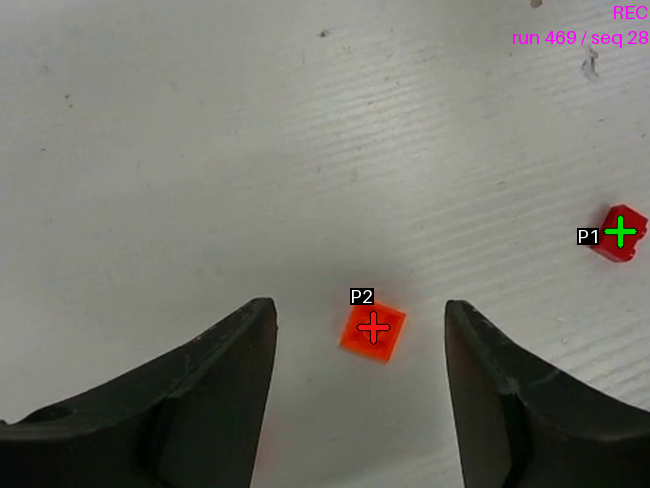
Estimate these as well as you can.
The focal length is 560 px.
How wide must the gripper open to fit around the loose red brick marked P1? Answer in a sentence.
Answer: The physical width of the loose red brick marked P1 comes out to 0.012 m.
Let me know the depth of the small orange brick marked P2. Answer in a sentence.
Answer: From where the picture was taken, the small orange brick marked P2 is about 0.172 m away.
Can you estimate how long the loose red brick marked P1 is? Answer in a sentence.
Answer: The overall length of the loose red brick marked P1 works out to 0.017 m.
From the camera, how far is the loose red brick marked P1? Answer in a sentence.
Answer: The depth at the loose red brick marked P1 is 0.174 m.
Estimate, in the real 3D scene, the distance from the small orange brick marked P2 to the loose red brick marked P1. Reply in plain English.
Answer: Straight-line distance, the small orange brick marked P2 to the loose red brick marked P1: 0.082 m.
